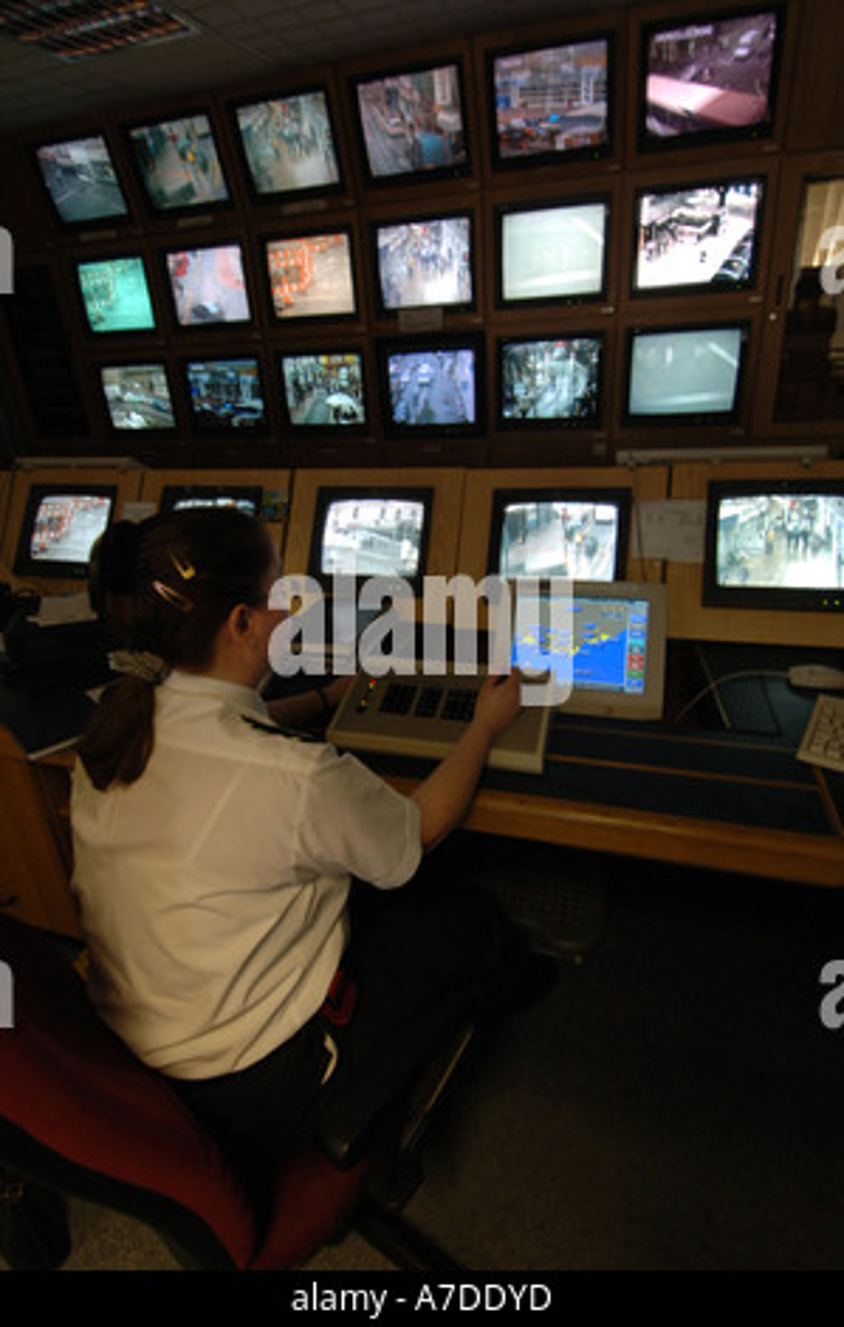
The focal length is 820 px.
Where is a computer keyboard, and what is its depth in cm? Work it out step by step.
Position in the image: (430, 721)
Endpoints: (340, 707), (546, 738)
Size in pixels = √((546 − 340)² + (738 − 707)²) = 208 px
Actual size ≈ 37.4 cm
Depth = focal length × actual size ÷ size in pixels = 820 × 37.4 ÷ 208 = 147.4 cm
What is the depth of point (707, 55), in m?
2.175
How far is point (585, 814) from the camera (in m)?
1.246
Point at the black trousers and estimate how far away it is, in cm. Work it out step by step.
Position in the image: (379, 1029)
Endpoints: (230, 1156), (489, 899)
Size in pixels = √((489 − 230)² + (1156 − 899)²) = 365 px
Actual size ≈ 51.4 cm
Depth = focal length × actual size ÷ size in pixels = 820 × 51.4 ÷ 365 = 115.5 cm
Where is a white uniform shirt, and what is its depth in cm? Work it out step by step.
Position in the image: (227, 879)
Endpoints: (162, 1071), (278, 732)
Size in pixels = √((278 − 162)² + (1071 − 732)²) = 358 px
Actual size ≈ 45.2 cm
Depth = focal length × actual size ÷ size in pixels = 820 × 45.2 ÷ 358 = 103.5 cm
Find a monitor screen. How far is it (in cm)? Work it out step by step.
Position in the image: (599, 647)
Endpoints: (517, 608), (664, 679)
Size in pixels = √((664 − 517)² + (679 − 608)²) = 163 px
Actual size ≈ 30.7 cm
Depth = focal length × actual size ÷ size in pixels = 820 × 30.7 ÷ 163 = 154.4 cm
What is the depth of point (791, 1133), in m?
1.509
